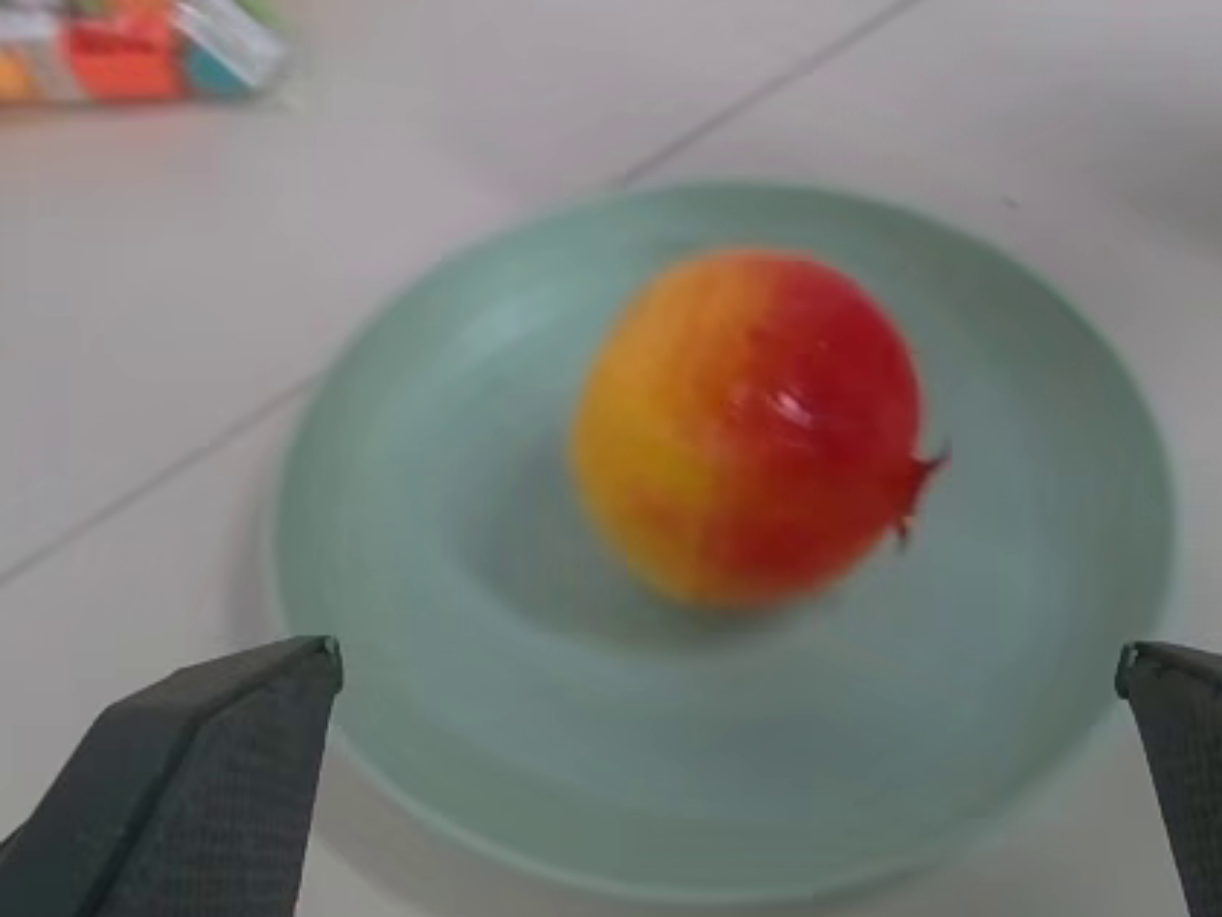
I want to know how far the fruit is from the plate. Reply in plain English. 7.8 centimetres or so.
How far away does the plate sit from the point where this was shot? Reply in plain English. Roughly 22.3 centimetres.
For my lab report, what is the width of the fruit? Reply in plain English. Maybe 7.0 centimetres.
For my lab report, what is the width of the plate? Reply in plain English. Around 19.3 centimetres across.
